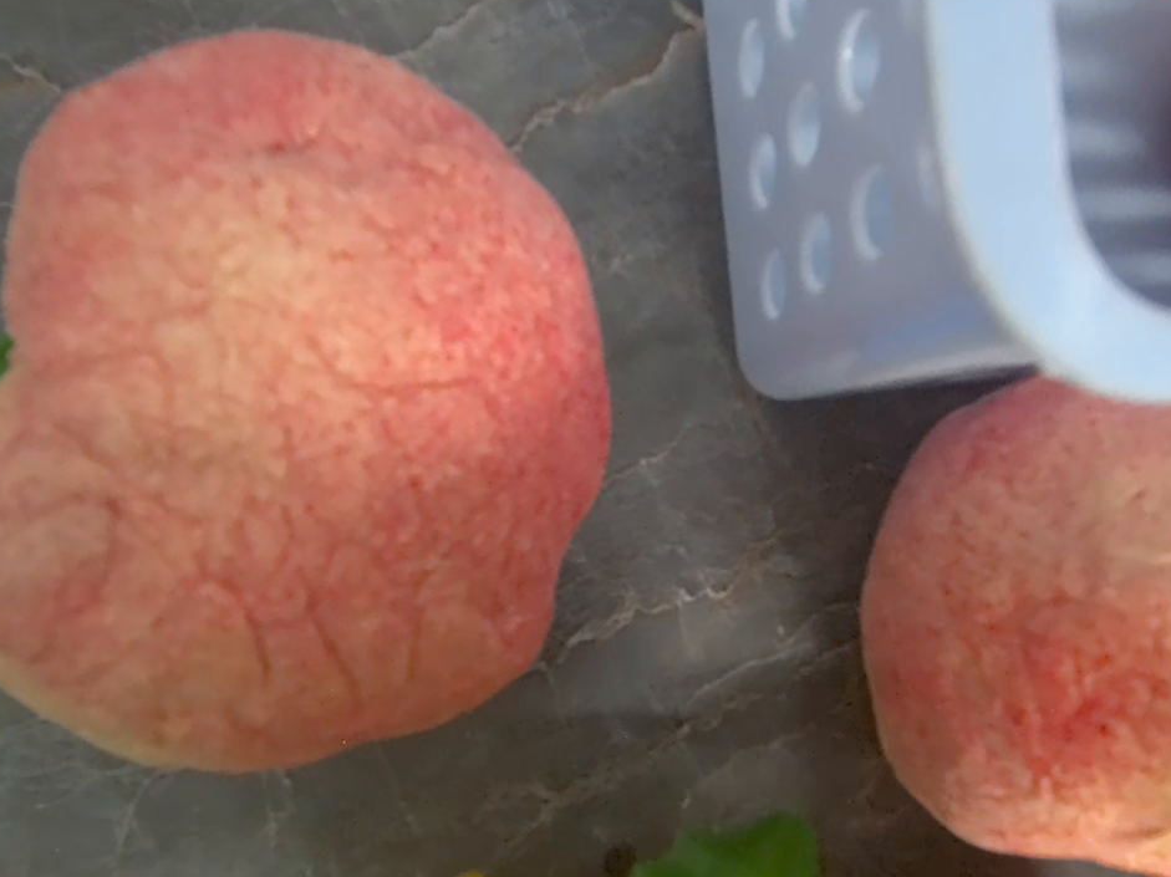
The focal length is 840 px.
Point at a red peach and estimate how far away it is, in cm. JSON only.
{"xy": [239, 528], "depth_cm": 7.1}
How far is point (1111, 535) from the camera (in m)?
0.093
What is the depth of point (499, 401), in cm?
7.9
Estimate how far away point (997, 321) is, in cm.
6.2
